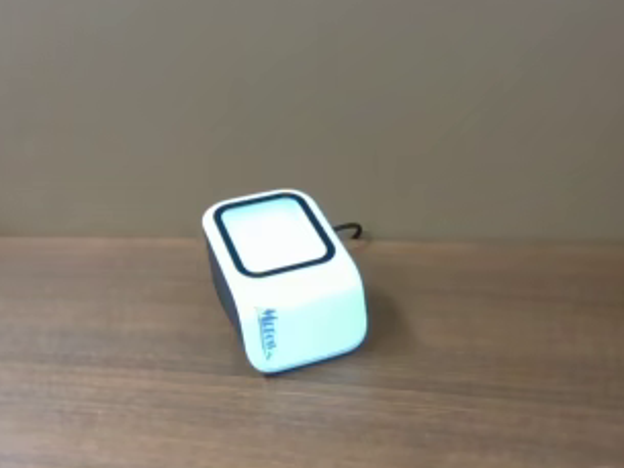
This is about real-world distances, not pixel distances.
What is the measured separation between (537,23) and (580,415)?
311 millimetres

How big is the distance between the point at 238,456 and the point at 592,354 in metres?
0.243

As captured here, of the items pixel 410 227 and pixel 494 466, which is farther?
pixel 410 227

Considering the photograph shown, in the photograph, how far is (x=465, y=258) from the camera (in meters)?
0.590

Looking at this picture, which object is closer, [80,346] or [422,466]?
[422,466]

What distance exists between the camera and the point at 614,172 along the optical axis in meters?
0.574

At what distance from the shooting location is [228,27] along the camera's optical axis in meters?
0.586

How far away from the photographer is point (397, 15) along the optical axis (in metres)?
0.554

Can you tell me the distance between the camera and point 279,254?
18.30 inches

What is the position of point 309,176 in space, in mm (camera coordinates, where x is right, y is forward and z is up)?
(-2, 631, 54)

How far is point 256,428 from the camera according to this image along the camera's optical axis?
0.399 metres

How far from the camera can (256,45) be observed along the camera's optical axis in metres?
0.588

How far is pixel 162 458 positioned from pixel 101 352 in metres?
0.140

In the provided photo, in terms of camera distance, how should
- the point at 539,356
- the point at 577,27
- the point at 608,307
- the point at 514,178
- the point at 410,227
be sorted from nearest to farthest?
the point at 539,356, the point at 608,307, the point at 577,27, the point at 514,178, the point at 410,227

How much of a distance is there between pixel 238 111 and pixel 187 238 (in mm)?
150

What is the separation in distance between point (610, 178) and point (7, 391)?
50.9 centimetres

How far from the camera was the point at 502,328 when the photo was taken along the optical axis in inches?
19.02

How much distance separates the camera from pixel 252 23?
1.904 feet

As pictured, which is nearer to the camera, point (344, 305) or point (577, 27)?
point (344, 305)

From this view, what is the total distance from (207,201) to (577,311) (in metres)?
0.357

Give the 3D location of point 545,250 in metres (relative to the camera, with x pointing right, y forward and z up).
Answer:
(0.205, 0.590, -0.015)

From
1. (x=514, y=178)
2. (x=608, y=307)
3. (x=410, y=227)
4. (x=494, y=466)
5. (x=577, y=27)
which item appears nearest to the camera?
(x=494, y=466)

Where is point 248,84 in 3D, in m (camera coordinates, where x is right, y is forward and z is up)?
(-0.058, 0.605, 0.135)
